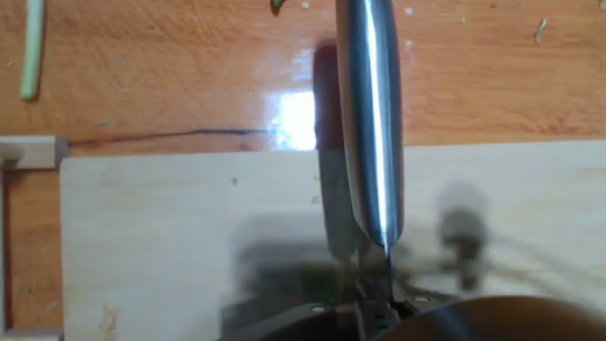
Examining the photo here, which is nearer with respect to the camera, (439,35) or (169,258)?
(169,258)

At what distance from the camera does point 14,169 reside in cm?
28.7

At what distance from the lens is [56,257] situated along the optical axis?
11.21 inches

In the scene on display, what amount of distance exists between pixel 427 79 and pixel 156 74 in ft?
0.52

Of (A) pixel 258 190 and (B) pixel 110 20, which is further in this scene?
(B) pixel 110 20

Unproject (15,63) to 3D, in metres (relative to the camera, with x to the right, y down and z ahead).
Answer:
(-0.166, -0.062, 0.291)

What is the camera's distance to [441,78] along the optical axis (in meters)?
0.30

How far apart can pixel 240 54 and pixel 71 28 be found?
99 mm

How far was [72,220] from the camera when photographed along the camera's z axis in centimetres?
27.1

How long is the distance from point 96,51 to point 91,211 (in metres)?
0.09

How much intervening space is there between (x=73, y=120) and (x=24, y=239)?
0.07 meters

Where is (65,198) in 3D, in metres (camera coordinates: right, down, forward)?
(-0.128, 0.015, 0.272)

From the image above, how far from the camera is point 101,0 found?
29.5cm

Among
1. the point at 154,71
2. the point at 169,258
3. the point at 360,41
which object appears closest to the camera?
the point at 360,41

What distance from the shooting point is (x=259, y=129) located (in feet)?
0.96

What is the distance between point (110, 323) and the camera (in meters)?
0.27

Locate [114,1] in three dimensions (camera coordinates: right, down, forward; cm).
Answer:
(-11.0, -9.8, 29.6)

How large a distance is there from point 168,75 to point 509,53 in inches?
7.82

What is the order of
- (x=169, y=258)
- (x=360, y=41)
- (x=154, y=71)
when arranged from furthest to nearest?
1. (x=154, y=71)
2. (x=169, y=258)
3. (x=360, y=41)

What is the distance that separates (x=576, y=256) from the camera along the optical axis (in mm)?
278

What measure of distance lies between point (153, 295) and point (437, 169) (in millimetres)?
167

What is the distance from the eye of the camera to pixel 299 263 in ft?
0.89

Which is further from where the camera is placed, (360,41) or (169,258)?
(169,258)
